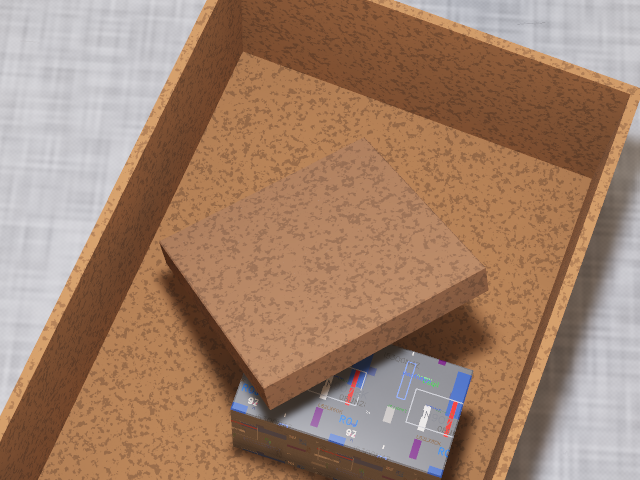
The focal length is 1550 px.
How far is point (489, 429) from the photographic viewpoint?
94.8 centimetres

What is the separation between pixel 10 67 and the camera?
1038 mm

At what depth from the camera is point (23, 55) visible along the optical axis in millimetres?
1042

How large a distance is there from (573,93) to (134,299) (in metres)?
0.300

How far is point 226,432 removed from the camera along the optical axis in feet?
3.091

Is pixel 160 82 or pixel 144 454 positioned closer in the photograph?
pixel 144 454

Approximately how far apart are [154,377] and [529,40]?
0.346 metres

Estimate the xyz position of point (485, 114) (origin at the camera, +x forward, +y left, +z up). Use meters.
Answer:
(0.995, -0.106, 0.081)

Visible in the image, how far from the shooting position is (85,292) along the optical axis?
0.874 meters

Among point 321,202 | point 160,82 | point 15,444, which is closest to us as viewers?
point 15,444

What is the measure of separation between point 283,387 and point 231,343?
4.0 centimetres

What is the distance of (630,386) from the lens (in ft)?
3.166

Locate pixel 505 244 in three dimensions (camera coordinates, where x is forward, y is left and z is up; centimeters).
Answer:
(99.6, -11.9, -0.3)

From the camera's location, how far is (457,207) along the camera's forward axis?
1.005 metres

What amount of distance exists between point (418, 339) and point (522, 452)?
94mm

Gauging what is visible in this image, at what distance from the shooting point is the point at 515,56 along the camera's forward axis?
92.0cm

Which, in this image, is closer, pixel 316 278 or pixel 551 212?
pixel 316 278

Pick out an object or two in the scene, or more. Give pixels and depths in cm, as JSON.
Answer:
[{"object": "box", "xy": [361, 419], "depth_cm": 86.5}]
